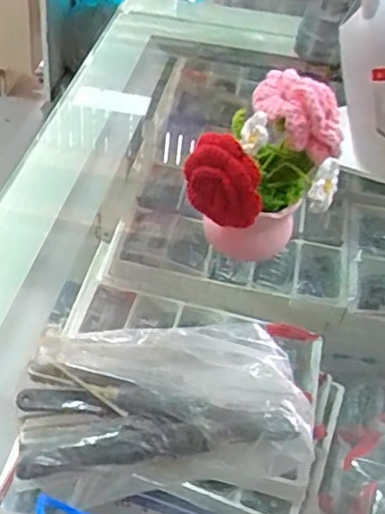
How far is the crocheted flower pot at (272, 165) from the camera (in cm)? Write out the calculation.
Opposite edges: (314, 78), (214, 248)
Physical span ≈ 12.0 cm
Span in the image = sqrt((314 - 214)^2 + (248 - 78)^2) = 197 px
Focal length ≈ 640 px
Distance from the camera = focal length * physical span / span in the image = 640 * 12.0 / 197 = 39.0 cm
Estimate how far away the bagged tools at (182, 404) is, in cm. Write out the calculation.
Opposite edges: (20, 434), (311, 402)
Physical span ≈ 14.5 cm
Span in the image = sqrt((311 - 20)^2 + (434 - 402)^2) = 293 px
Distance from the camera = focal length * physical span / span in the image = 640 * 14.5 / 293 = 31.7 cm
